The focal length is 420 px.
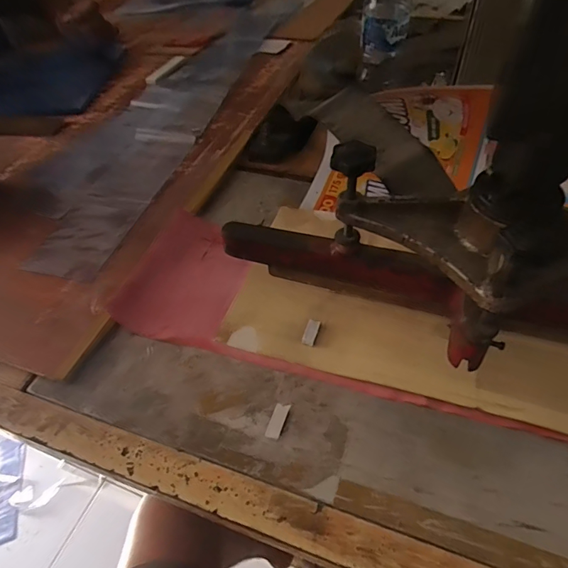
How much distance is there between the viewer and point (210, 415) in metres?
0.383

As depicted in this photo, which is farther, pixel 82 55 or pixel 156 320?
pixel 82 55

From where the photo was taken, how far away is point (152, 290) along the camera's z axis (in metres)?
0.484

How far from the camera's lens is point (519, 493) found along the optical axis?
329 millimetres

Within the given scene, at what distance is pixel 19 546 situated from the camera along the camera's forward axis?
1140 mm

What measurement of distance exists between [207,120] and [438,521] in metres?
0.667

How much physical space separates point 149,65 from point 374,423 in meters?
0.942

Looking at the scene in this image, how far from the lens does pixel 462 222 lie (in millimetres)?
329

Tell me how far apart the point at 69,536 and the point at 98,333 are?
1.012 meters

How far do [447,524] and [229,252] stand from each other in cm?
31.2

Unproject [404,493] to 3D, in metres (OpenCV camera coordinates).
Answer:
(0.095, 0.165, 0.332)

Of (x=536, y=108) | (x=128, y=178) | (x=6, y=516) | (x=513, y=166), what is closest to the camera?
(x=536, y=108)

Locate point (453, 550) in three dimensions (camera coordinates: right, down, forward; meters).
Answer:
(0.125, 0.197, 0.311)

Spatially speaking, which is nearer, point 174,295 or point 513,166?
point 513,166

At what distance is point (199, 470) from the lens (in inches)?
14.08

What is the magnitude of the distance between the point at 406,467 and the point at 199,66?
99.4cm

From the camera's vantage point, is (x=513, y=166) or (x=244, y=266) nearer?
(x=513, y=166)

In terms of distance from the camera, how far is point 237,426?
0.377 metres

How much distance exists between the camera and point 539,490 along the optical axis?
1.077ft

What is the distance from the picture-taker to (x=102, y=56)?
0.992 m

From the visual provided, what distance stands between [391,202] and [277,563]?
39.09 inches

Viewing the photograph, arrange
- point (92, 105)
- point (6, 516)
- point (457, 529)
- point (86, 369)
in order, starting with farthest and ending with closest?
1. point (6, 516)
2. point (92, 105)
3. point (86, 369)
4. point (457, 529)

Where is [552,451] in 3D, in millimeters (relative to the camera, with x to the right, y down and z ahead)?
(220, 137, 346)
